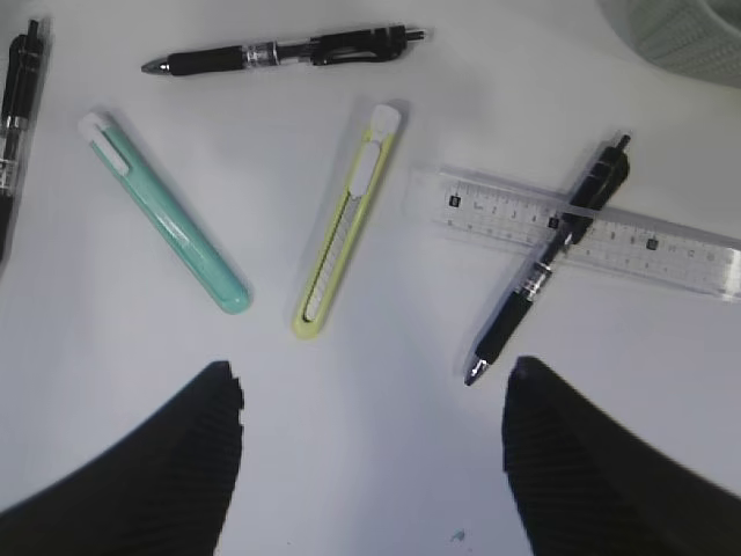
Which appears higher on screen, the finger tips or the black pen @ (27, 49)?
The black pen @ (27, 49) is higher in the photo.
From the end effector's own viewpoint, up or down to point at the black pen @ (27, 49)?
In the picture, up.
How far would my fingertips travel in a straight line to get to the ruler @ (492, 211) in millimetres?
174 mm, roughly.
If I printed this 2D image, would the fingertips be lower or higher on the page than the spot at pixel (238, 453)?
The fingertips are higher in the 2D image.
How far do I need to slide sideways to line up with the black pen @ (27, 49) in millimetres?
176 mm to the left, roughly.
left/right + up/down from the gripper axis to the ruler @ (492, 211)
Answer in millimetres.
It's 64 mm to the right and 22 mm down.
